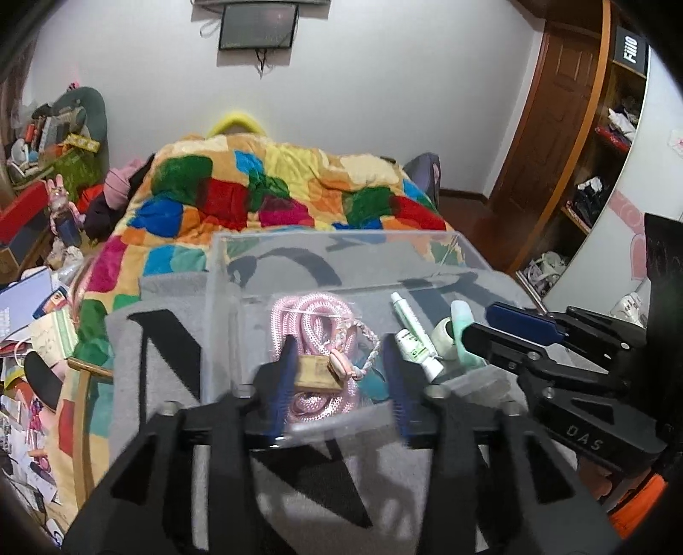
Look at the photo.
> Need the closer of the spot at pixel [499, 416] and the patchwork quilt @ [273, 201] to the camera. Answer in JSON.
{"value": "spot at pixel [499, 416]"}
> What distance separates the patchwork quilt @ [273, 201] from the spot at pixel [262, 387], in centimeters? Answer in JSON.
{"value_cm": 64.1}
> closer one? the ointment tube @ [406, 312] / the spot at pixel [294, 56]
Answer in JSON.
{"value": "ointment tube @ [406, 312]"}
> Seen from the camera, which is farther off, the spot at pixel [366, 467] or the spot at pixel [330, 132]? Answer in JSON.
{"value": "spot at pixel [330, 132]"}
